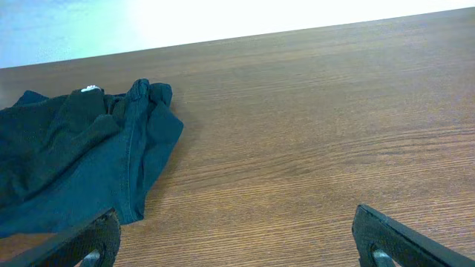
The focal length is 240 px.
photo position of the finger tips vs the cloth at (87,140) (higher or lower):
lower
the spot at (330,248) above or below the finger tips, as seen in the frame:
below
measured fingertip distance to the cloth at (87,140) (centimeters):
23.2
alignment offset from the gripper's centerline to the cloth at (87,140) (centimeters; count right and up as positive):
-16.3, -4.8
